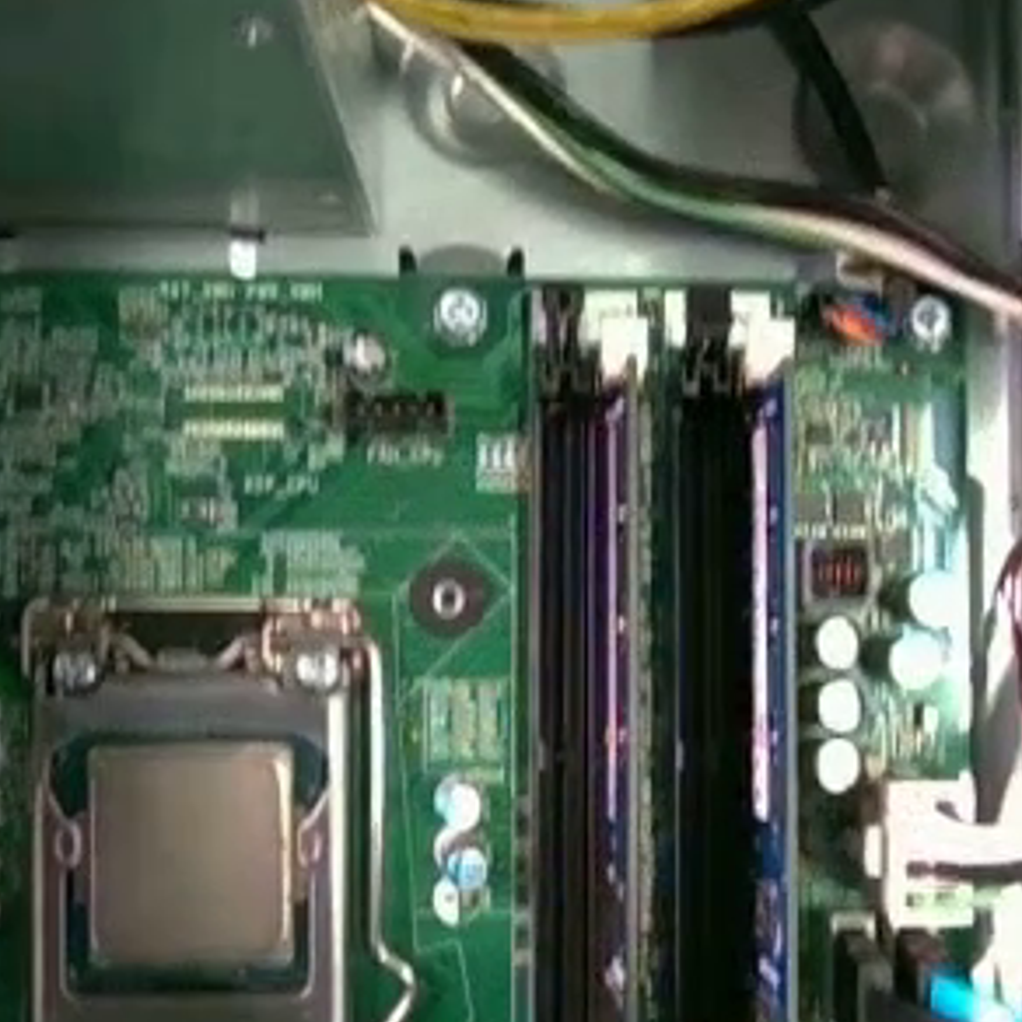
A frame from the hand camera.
If the robot kept only the right half of the image, would the processor socket still be visible?
Answer:
No.
To shove the green motherboard at pixel (148, 400) toward the middle of the image, which side of it do you press on, left or right?
Answer:
Left.
